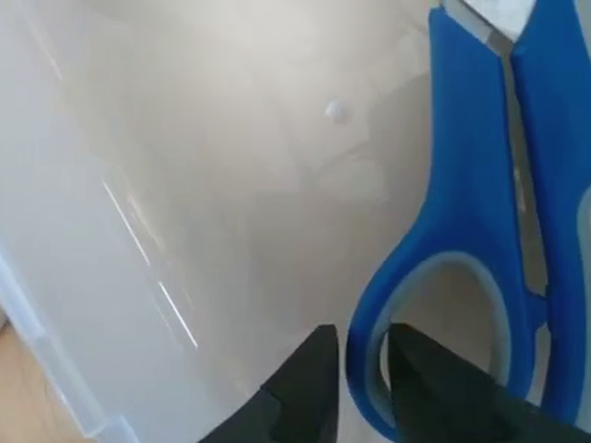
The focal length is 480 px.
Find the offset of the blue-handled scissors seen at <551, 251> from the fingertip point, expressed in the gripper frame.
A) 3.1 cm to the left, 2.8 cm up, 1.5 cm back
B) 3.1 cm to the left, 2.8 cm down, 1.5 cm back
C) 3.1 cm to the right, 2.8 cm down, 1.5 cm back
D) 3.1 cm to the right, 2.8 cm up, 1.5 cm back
D
